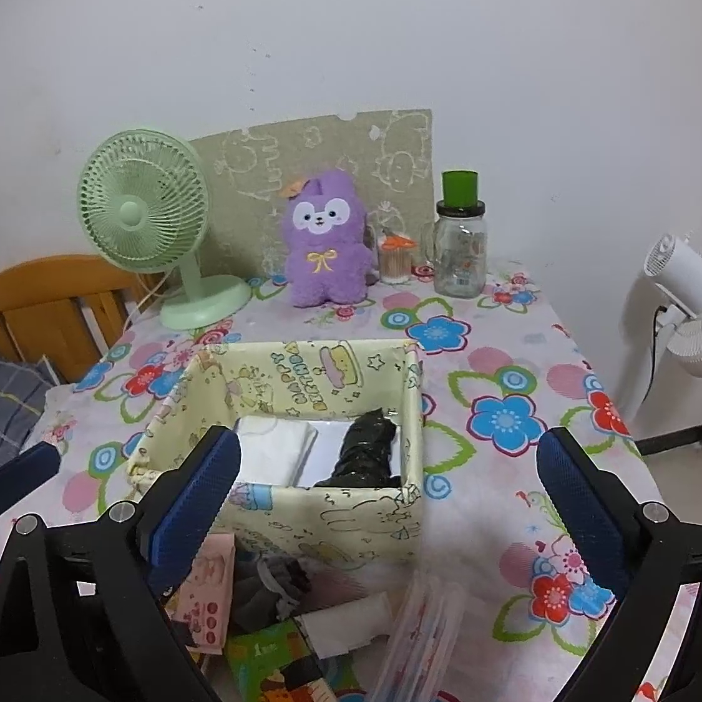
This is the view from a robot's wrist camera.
The purple plush toy at [329, 261]: how wide (inches)? Leave out the unit.

4.8

What's the spatial distance between the yellow-green cartoon-print box at [347, 528] and the purple plush toy at [329, 261] (inches)? Leave out the unit.

16.5

